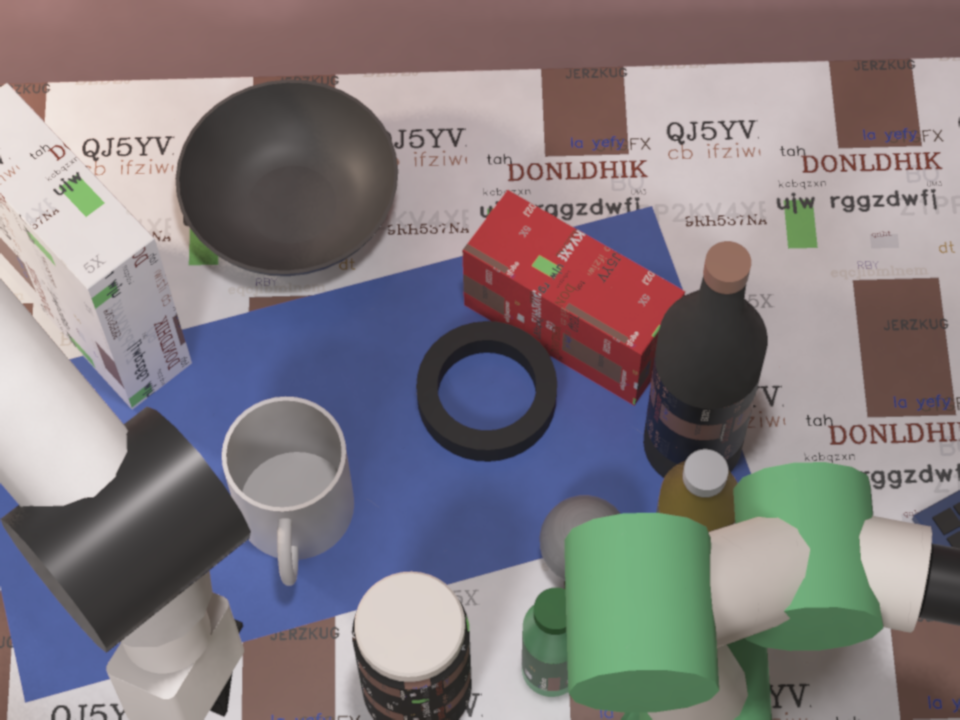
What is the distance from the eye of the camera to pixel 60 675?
65.22 inches

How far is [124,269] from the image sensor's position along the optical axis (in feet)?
5.166

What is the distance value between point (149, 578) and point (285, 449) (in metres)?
0.581

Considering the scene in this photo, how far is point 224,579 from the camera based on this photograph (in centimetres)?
168.7

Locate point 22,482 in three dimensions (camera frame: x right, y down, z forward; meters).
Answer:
(-0.231, 0.062, 1.138)

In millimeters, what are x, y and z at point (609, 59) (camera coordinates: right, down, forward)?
(123, -286, 2142)

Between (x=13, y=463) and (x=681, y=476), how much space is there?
1.884 ft

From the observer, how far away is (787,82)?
186.6cm

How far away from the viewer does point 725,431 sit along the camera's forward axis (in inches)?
63.87

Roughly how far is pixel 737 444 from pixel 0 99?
1.948 feet

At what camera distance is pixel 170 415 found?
1744 millimetres

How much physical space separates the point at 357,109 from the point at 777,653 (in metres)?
0.544

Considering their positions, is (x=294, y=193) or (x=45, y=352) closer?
(x=45, y=352)

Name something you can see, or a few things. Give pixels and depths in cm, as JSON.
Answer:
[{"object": "mug", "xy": [289, 473], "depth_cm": 171.8}]

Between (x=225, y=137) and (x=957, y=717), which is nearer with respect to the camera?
(x=957, y=717)

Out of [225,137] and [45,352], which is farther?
[225,137]

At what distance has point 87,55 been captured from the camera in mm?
2112

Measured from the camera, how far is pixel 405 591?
1.522 meters
